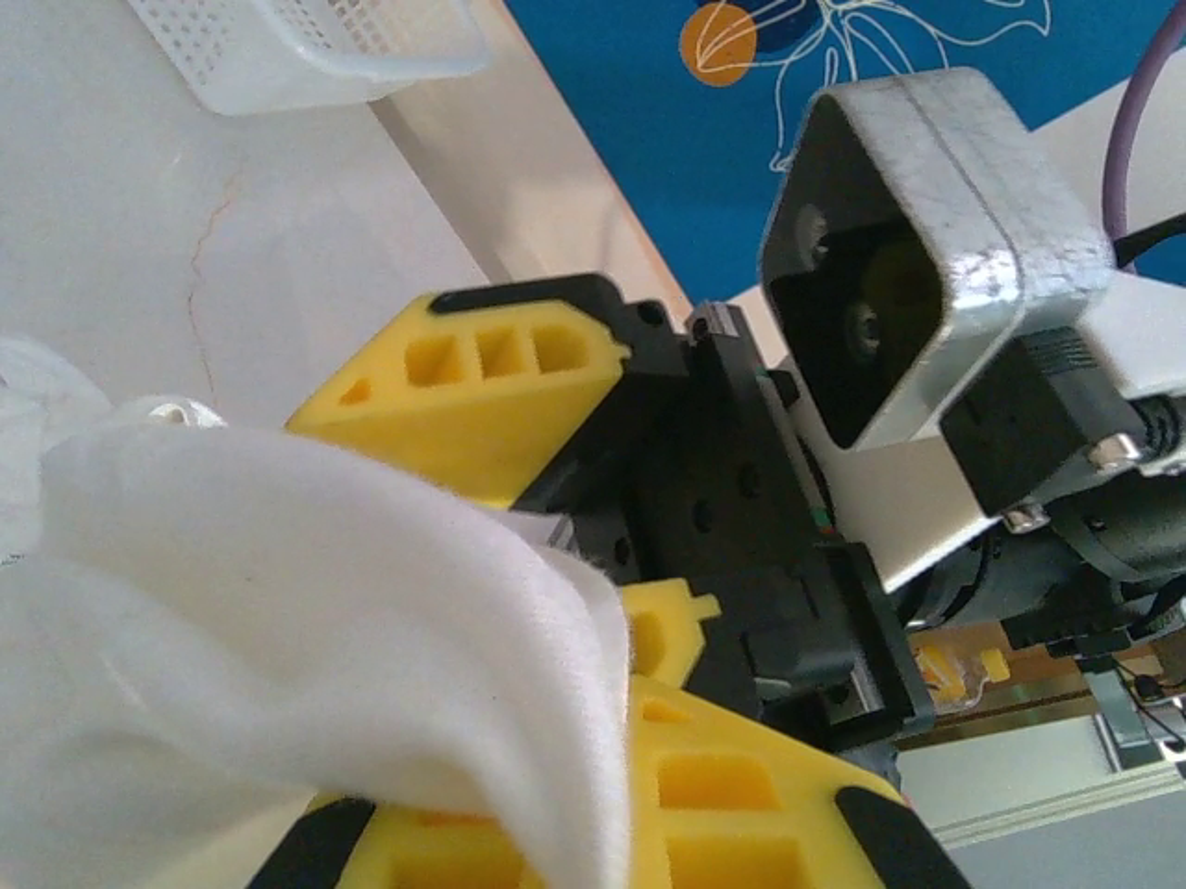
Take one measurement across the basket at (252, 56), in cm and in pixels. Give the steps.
True size: about 23.0 cm
Opposite edges: (169, 57), (486, 57)
Apparent size = 486 - 169 = 317 px
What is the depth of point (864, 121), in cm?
9.7
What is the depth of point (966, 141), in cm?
9.4
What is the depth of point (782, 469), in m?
0.139
